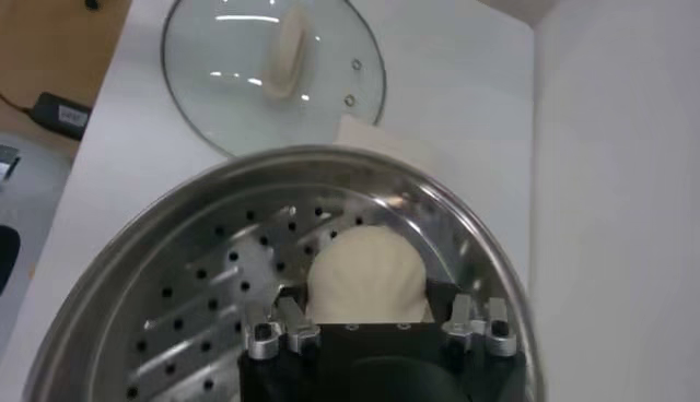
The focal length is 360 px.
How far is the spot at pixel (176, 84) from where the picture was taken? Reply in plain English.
The spot at pixel (176, 84) lies at roughly 432 mm from the camera.

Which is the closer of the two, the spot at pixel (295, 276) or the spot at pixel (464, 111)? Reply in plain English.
Depth-wise, of the spot at pixel (295, 276) and the spot at pixel (464, 111), the nearer is the spot at pixel (295, 276).

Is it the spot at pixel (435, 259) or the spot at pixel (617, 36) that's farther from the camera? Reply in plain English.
Between the spot at pixel (435, 259) and the spot at pixel (617, 36), the more distant from the lens is the spot at pixel (617, 36).

